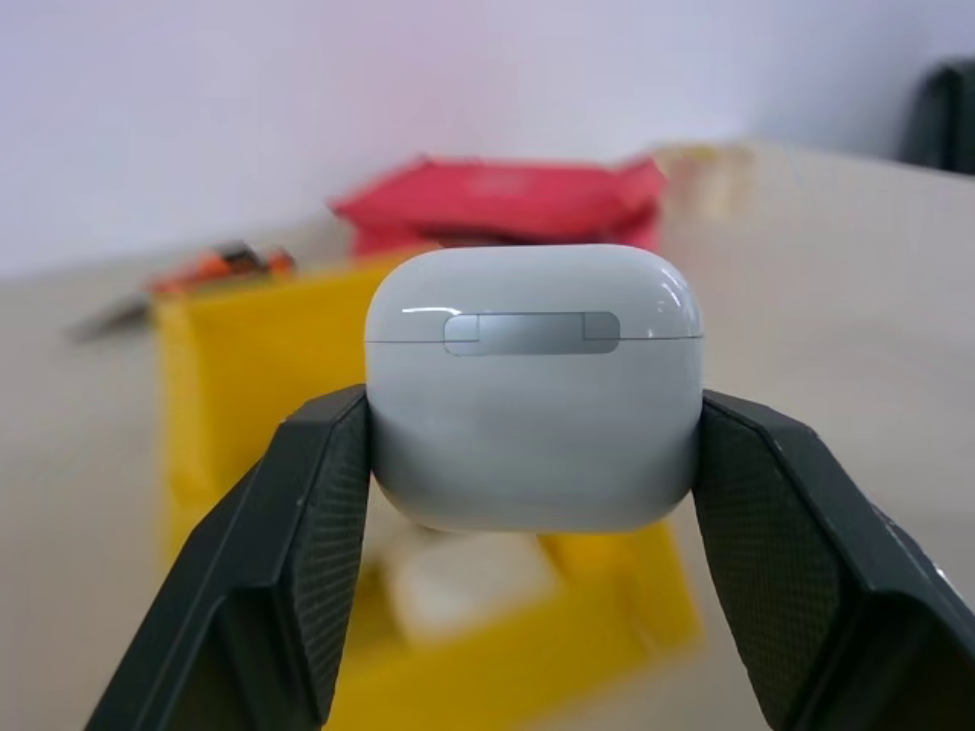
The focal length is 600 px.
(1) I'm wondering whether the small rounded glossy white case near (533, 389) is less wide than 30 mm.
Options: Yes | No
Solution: No
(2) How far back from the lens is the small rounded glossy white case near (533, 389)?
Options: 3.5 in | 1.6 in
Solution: 3.5 in
